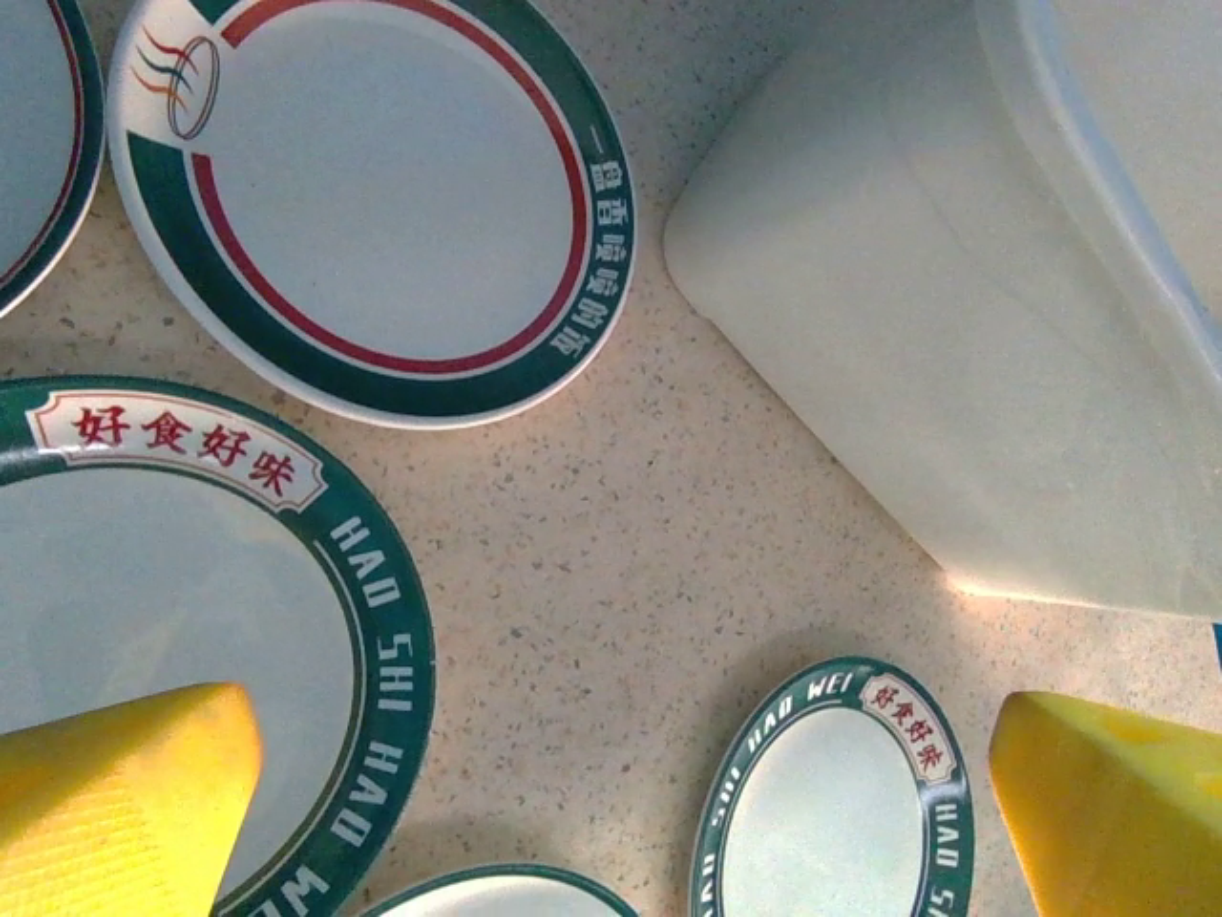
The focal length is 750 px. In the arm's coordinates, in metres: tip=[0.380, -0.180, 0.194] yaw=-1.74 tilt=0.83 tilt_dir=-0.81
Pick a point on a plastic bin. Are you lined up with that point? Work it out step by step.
Plastic bin: pixel (905, 195)
Going straight down, the gripper lands at: (328, 636)
Gap right in the picture ~ 0.126 m
Gap up in the picture ~ 0.129 m
Picture right, in the arm's axes = (cos(yaw), sin(yaw)) = (cos(-1.74), sin(-1.74)) = (-0.168, -0.986)
Picture up, in the arm's axes = (-sin(yaw), cos(yaw)) = (0.986, -0.168)
Move = gap right * picture right + gap up * picture up = 0.126 * (-0.168, -0.986) + 0.129 * (0.986, -0.168) = (0.106, -0.146) m
Goal = tip + move = (0.380, -0.180) + (0.106, -0.146) = (0.486, -0.326) m
Length of the move = sqrt(0.106**2 + (-0.146)**2) = 0.180 m
Lined up (within 0.02 m)? 0.180 >= 0.02, so no
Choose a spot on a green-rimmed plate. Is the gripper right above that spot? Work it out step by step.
Green-rimmed plate: pixel (837, 810)
Going straight down, the gripper lands at: (328, 636)
Gap right in the picture ~ 0.238 m
Gap up in the picture ~ -0.089 m
Picture right, in the arm's axes = (cos(yaw), sin(yaw)) = (cos(-1.74), sin(-1.74)) = (-0.168, -0.986)
Picture up, in the arm's axes = (-sin(yaw), cos(yaw)) = (0.986, -0.168)
Move = gap right * picture right + gap up * picture up = 0.238 * (-0.168, -0.986) + (-0.089) * (0.986, -0.168) = (-0.128, -0.220) m
Goal = tip + move = (0.380, -0.180) + (-0.128, -0.220) = (0.252, -0.400) m
Length of the move = sqrt((-0.128)**2 + (-0.220)**2) = 0.255 m
Lined up (within 0.02 m)? 0.255 >= 0.02, so no
